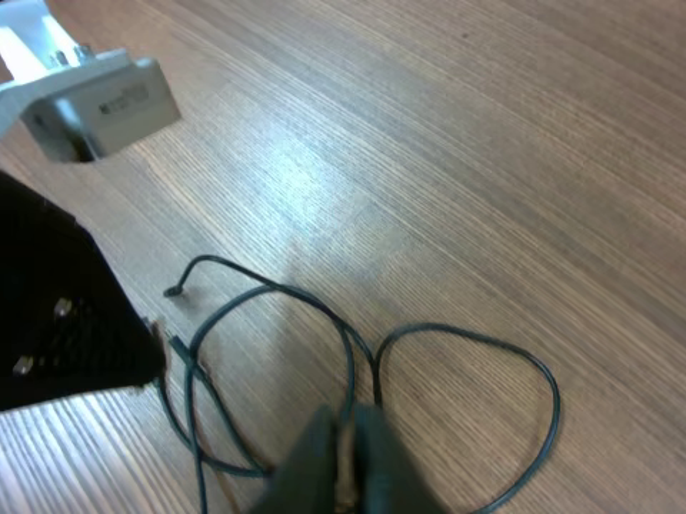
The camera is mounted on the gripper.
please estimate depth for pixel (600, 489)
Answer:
Maybe 9.9 inches.
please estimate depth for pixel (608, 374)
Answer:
Maybe 10.4 inches.
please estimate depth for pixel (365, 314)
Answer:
Maybe 11.9 inches.
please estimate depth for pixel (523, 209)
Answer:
Maybe 11.9 inches.
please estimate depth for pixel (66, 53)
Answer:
Maybe 6.4 inches.
